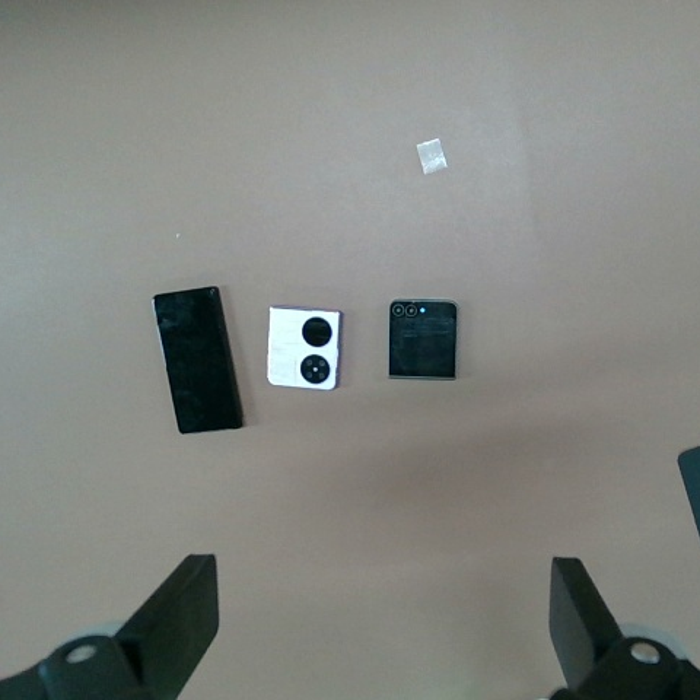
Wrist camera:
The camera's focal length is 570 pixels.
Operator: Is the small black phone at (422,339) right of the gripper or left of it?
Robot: right
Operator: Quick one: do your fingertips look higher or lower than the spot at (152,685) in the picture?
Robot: higher
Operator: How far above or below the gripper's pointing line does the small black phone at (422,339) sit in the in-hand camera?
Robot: up by 0.042 m
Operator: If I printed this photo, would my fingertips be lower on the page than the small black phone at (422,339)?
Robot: yes
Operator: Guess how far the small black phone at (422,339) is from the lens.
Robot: roughly 0.602 m
